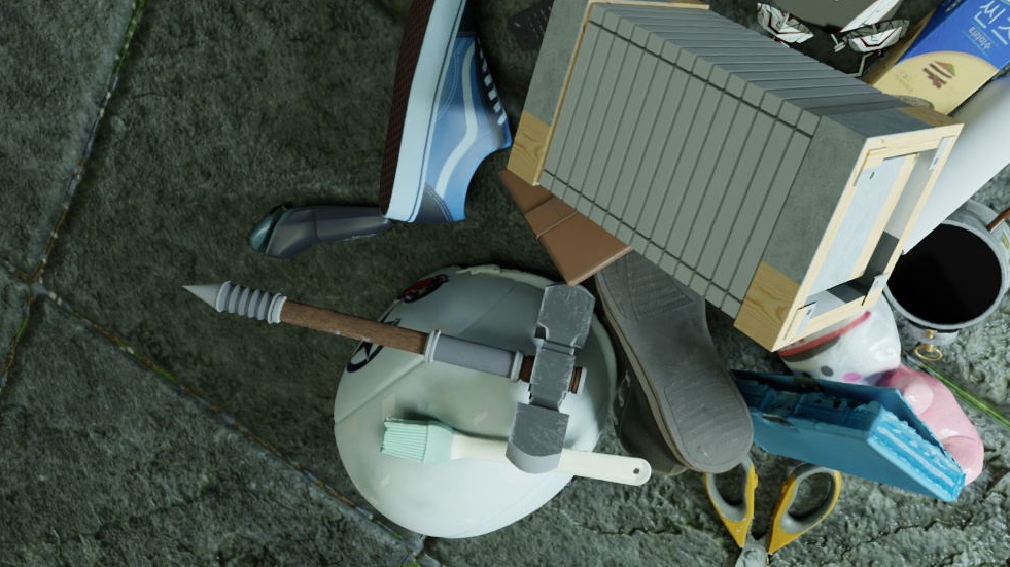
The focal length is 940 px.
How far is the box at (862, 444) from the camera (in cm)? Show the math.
Opposite edges: (743, 398), (952, 456)
Real size: about 16.9 cm
Apparent size = sqrt((952 - 743)^2 + (456 - 398)^2) = 217 px
Distance = focal length * real size / apparent size = 940 * 16.9 / 217 = 73.2 cm
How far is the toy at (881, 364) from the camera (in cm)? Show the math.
Opposite edges: (783, 347), (980, 473)
Real size: about 18.8 cm
Apparent size = sqrt((980 - 783)^2 + (473 - 347)^2) = 234 px
Distance = focal length * real size / apparent size = 940 * 18.8 / 234 = 75.5 cm
